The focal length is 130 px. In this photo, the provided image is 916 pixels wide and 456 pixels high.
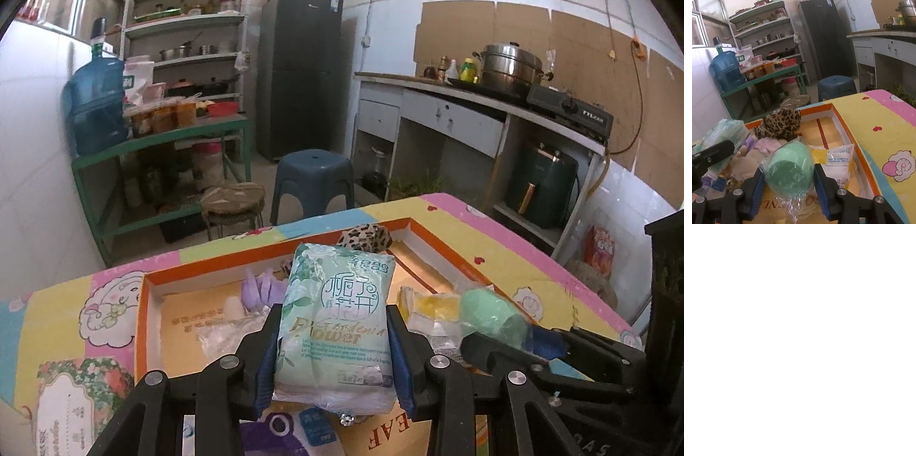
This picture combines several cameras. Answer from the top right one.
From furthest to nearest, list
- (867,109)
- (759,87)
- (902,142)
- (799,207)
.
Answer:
1. (759,87)
2. (867,109)
3. (902,142)
4. (799,207)

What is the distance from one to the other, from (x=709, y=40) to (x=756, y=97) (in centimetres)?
114.8

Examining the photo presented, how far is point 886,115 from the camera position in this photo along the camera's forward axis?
0.250 meters

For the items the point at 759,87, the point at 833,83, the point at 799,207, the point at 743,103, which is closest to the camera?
the point at 799,207

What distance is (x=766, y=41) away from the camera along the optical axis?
2014mm

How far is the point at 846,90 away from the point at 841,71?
4.390 feet

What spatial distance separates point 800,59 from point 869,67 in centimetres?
135.9

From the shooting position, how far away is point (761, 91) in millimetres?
1961

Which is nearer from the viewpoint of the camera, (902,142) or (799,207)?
(799,207)

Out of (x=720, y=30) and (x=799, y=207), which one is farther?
(x=720, y=30)

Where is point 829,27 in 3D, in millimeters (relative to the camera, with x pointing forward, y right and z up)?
(1778, 439, 1382)

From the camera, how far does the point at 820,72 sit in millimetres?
2137

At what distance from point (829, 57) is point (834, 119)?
78.74 inches

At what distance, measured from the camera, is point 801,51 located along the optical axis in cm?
205.5

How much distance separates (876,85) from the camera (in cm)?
102.8

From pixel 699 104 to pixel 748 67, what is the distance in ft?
1.960

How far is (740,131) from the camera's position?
14.6 centimetres

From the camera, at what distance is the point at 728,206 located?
0.050m

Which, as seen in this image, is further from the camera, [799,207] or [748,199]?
[799,207]

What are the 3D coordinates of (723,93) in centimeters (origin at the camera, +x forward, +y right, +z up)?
(114.2, -80.1, 22.1)

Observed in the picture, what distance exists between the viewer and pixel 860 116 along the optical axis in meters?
0.271

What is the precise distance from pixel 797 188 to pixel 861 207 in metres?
0.054

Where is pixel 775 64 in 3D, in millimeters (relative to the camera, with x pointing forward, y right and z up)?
(1321, -285, 512)
